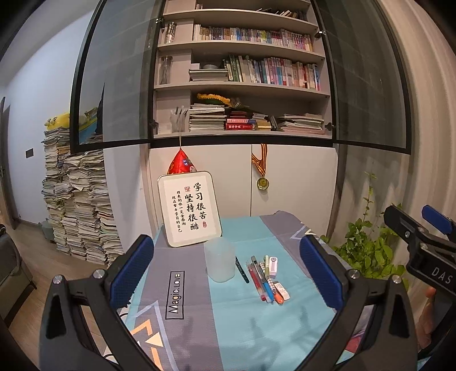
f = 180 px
Side to side, the width of the frosted translucent cup is about seventy-one millimetres.
In this photo, of the white eraser at (273, 260) and the frosted translucent cup, the one closer to the camera is the frosted translucent cup.
Seen from the camera, of the medal at (260, 164) and the black pen at (241, 271) the further one is the medal.
The vector from the medal at (260, 164) to the black pen at (241, 271) has a length of five hundred sixty-six millimetres.
A string stretched from the frosted translucent cup at (219, 258) to the white eraser at (273, 260) would measure one hundred seventy-one millimetres.
